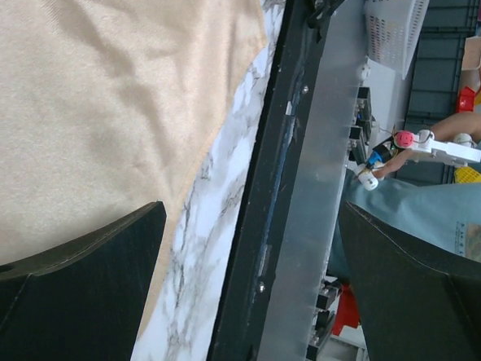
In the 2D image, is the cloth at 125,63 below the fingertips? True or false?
false
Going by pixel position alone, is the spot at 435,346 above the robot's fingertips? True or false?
false
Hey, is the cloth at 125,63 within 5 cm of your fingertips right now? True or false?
false
